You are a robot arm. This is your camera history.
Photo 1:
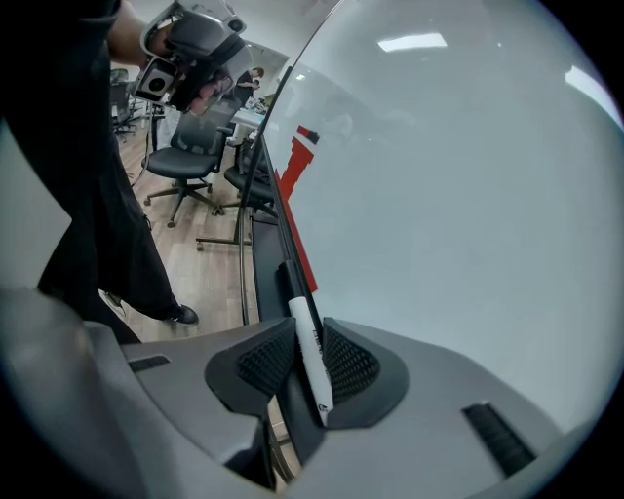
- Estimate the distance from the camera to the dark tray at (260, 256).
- The dark tray at (260, 256) has a depth from the camera of 17.0 cm.
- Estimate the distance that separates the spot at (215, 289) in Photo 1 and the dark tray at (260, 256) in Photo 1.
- Measured point to point, the spot at (215, 289) in Photo 1 and the dark tray at (260, 256) in Photo 1 are 93.6 cm apart.
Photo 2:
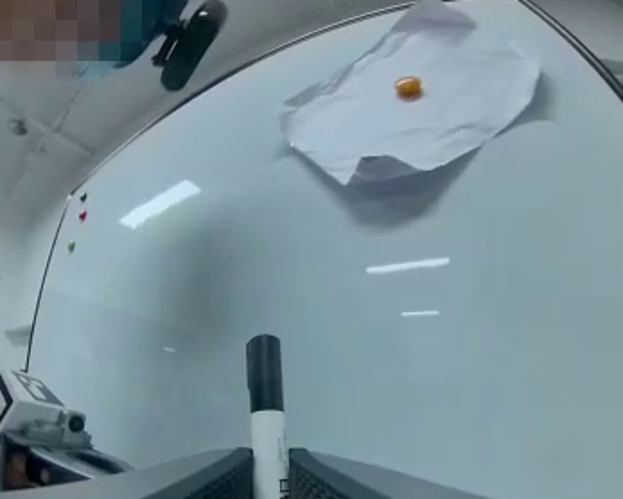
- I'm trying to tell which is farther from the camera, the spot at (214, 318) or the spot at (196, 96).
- Checking the spot at (214, 318) against the spot at (196, 96), the farther from the camera turns out to be the spot at (196, 96).
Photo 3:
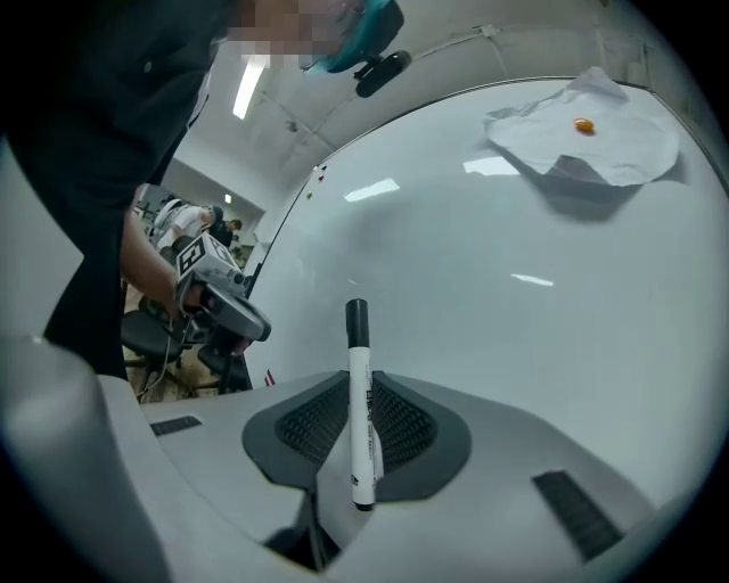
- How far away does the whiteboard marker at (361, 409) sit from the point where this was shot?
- The depth at the whiteboard marker at (361, 409) is 9.9 cm.
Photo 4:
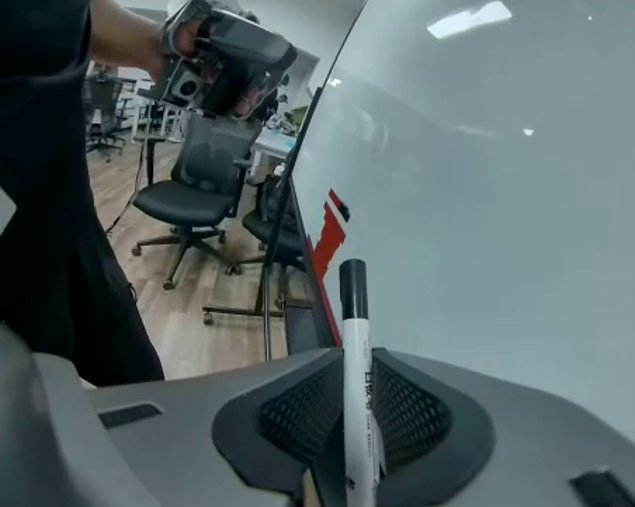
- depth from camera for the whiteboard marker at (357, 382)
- The distance between the lens and the whiteboard marker at (357, 382) is 10.1 cm.
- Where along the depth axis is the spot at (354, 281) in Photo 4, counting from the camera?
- The z-distance from the camera to the spot at (354, 281) in Photo 4 is 11.2 cm.
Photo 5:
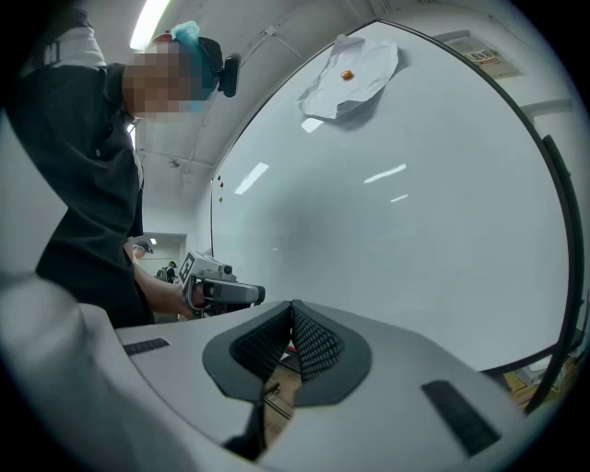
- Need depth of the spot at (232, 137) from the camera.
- The distance from the camera to the spot at (232, 137) is 176.5 cm.
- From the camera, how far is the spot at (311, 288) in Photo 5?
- The z-distance from the camera to the spot at (311, 288) in Photo 5 is 31.2 cm.
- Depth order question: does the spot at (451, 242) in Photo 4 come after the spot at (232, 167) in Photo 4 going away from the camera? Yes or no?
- no
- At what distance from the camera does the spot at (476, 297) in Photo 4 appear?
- The spot at (476, 297) in Photo 4 is at a depth of 9.4 cm.
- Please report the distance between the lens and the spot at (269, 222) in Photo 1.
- Looking through the camera, the spot at (269, 222) in Photo 1 is about 21.6 cm away.
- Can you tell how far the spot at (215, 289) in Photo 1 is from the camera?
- From the lens, the spot at (215, 289) in Photo 1 is about 85.6 cm away.
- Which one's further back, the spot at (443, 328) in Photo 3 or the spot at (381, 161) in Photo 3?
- Between the spot at (443, 328) in Photo 3 and the spot at (381, 161) in Photo 3, the more distant from the lens is the spot at (381, 161) in Photo 3.
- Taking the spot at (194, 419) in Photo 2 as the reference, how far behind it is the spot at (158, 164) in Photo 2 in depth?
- Along the optical axis, the spot at (158, 164) in Photo 2 is offset behind the spot at (194, 419) in Photo 2 by 25.2 cm.
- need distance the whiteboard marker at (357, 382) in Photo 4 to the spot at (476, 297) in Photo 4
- The real-world distance between the whiteboard marker at (357, 382) in Photo 4 and the spot at (476, 297) in Photo 4 is approximately 8.0 cm.
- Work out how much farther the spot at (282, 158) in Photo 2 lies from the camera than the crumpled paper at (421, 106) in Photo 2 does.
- The depth of the spot at (282, 158) in Photo 2 minus the depth of the crumpled paper at (421, 106) in Photo 2 comes out to 5.4 cm.
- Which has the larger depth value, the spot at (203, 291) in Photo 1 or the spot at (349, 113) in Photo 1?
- Of the spot at (203, 291) in Photo 1 and the spot at (349, 113) in Photo 1, the more remote from the camera is the spot at (203, 291) in Photo 1.
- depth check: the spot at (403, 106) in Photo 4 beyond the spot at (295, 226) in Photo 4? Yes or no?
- no
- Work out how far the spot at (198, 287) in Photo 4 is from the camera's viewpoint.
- The distance from the camera to the spot at (198, 287) in Photo 4 is 132.1 cm.
